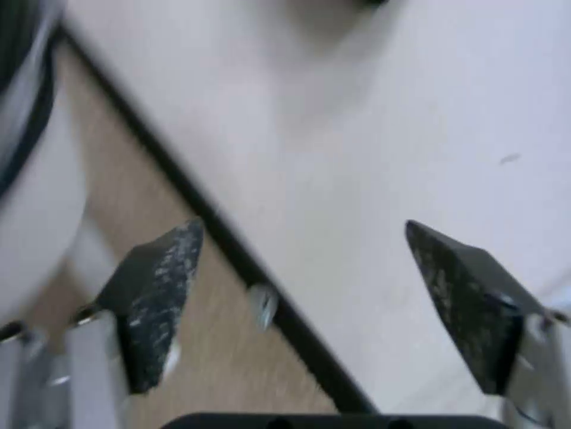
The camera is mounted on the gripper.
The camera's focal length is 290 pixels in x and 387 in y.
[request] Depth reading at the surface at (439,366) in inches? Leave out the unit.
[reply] 14.6
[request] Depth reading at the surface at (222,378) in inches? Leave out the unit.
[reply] 16.5
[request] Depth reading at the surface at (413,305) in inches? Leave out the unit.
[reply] 14.5
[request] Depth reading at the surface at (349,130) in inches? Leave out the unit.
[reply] 13.9
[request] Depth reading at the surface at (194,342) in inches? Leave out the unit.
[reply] 16.8
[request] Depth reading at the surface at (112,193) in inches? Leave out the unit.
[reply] 19.0
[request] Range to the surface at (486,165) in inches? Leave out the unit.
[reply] 11.2
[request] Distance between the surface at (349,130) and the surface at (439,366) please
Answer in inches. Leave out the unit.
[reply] 10.0
